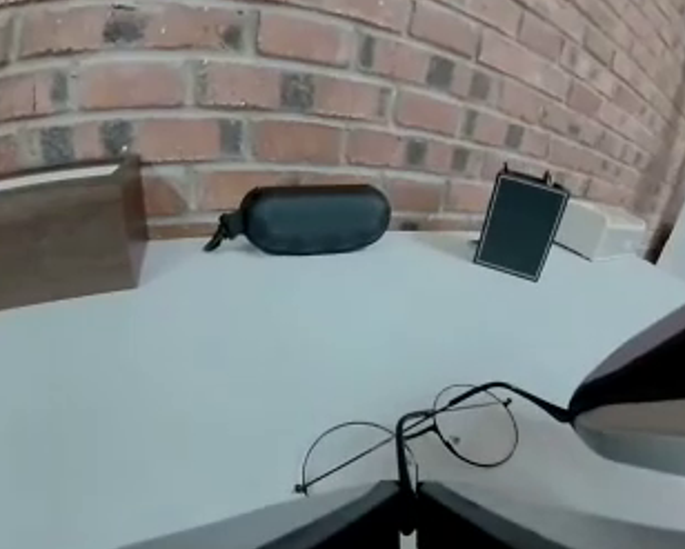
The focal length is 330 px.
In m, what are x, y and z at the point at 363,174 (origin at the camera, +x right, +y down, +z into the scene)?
(0.026, -0.137, 0.456)

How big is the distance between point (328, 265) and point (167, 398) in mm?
210

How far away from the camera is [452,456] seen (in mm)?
156

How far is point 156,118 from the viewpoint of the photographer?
0.336m

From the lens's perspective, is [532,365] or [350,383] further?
[532,365]

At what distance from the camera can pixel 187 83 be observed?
0.332m

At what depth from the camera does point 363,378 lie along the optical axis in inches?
8.21

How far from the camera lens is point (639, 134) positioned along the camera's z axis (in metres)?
0.661

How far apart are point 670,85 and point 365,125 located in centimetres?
96.7

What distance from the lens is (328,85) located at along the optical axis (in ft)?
1.270

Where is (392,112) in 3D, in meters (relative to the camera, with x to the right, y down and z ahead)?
(0.061, -0.218, 0.431)

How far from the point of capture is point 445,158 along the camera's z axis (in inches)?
19.41

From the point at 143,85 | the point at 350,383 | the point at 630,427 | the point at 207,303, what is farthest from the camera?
the point at 143,85

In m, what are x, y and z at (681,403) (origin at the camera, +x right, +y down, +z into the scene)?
(0.119, 0.043, 0.076)

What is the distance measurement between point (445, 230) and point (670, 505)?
492mm

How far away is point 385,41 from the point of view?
38.4cm

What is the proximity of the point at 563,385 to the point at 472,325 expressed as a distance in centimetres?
9.3

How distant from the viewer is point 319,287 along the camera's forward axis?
311 mm

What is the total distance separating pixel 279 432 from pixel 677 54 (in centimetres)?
125.6

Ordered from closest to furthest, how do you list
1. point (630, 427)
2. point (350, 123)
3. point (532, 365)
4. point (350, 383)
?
point (630, 427) < point (350, 383) < point (532, 365) < point (350, 123)

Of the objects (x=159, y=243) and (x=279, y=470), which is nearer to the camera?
(x=279, y=470)

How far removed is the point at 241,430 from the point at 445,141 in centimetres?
47.0

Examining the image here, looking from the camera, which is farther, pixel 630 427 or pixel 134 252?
pixel 134 252
